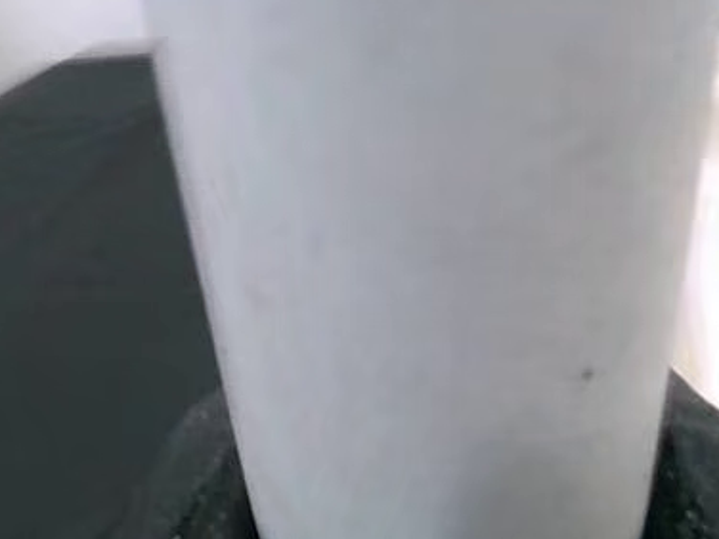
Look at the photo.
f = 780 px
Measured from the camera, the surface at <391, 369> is 52 mm away.
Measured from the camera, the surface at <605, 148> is 51 mm away.
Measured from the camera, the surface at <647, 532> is 65 mm away.
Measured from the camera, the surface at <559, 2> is 49 mm away.
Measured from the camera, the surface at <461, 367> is 51 mm away.
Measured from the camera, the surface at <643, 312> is 53 mm away.
